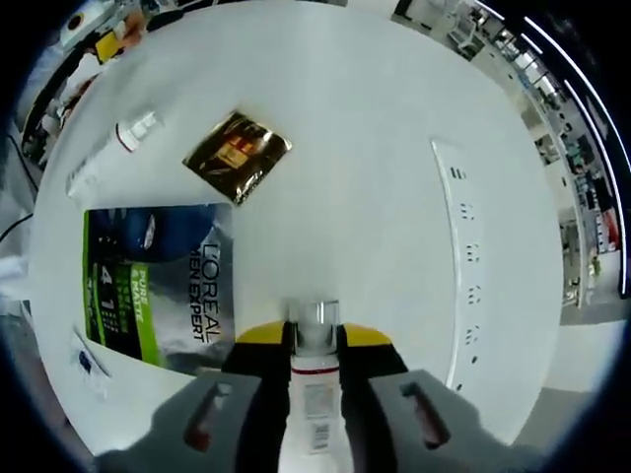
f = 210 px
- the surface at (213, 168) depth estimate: 13.5 centimetres
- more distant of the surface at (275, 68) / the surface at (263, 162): The surface at (275, 68)
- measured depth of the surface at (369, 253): 14.4 centimetres
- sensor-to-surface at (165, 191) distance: 12.6 centimetres
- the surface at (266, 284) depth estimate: 12.8 centimetres
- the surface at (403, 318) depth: 13.9 centimetres
